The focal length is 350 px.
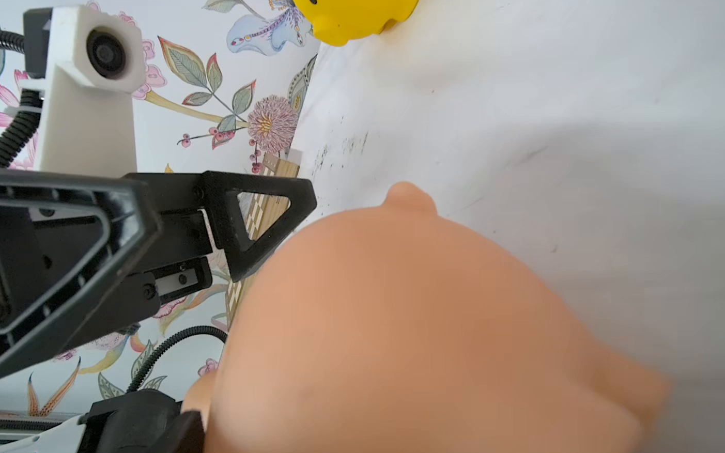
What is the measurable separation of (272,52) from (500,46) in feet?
1.576

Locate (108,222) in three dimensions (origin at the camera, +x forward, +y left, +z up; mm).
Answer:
(89, 69, 1)

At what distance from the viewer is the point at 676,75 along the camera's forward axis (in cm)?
10.7

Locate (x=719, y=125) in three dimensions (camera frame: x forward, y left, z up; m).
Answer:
(0.095, -0.089, 0.023)

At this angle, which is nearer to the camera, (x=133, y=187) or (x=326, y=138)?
(x=133, y=187)

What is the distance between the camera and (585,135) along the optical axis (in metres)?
0.125

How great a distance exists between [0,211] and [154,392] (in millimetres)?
271

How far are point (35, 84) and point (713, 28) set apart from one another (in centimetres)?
24.7

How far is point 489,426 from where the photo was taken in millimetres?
63

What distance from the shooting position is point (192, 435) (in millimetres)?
83

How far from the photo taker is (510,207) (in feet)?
0.472

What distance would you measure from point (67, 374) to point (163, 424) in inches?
15.52

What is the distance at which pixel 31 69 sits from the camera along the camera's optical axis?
143 millimetres

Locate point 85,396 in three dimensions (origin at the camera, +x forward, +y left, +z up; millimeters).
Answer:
(542, 470, -269)

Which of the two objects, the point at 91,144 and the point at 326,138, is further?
the point at 326,138

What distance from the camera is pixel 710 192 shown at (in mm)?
93

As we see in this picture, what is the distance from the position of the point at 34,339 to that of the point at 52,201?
0.040m

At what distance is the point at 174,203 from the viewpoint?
0.180 meters

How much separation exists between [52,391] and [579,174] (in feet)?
2.472

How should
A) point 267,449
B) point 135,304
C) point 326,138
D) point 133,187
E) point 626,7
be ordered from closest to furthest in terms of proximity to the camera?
point 267,449 → point 133,187 → point 626,7 → point 135,304 → point 326,138

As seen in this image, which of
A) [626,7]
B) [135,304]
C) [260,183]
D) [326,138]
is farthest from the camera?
[326,138]

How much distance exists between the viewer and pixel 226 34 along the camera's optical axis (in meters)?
0.529
